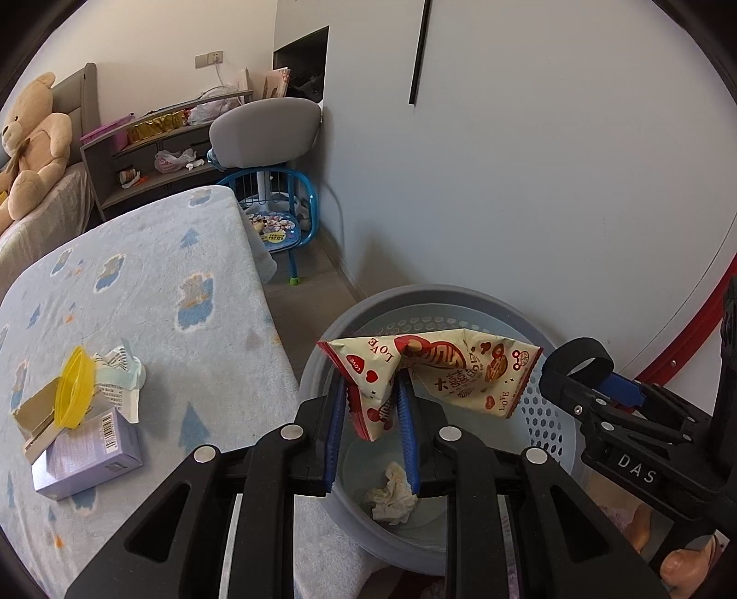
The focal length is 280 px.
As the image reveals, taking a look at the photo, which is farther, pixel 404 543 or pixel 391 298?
pixel 391 298

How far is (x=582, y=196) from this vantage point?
226 millimetres

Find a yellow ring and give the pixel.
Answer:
(74, 390)

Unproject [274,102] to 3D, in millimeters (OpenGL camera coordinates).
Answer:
(-268, 598, -599)

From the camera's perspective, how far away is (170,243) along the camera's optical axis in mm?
337

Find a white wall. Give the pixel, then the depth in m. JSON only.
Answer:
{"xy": [552, 184], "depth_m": 0.255}

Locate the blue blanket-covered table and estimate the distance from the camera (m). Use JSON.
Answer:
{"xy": [160, 285], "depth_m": 0.281}

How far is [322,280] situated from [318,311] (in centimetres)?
14.2

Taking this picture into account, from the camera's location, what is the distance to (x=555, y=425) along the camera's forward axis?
0.229m

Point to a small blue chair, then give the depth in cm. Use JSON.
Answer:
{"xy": [277, 222], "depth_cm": 87.1}

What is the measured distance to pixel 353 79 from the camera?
533 millimetres

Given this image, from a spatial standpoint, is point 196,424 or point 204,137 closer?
point 196,424

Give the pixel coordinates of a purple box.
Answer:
(87,452)

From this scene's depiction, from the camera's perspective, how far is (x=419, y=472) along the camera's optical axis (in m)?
0.066

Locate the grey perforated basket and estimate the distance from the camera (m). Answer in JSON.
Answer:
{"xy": [548, 414], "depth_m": 0.245}

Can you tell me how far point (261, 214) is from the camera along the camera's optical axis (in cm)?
90.2

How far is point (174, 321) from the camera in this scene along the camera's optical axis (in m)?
0.248

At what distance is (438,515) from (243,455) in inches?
15.33

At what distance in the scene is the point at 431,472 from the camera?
6.5cm

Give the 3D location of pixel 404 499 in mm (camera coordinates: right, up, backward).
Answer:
(47, -251, -324)

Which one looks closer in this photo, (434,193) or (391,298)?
(391,298)

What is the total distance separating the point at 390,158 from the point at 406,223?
0.147 m

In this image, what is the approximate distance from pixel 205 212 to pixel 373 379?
45.1 centimetres
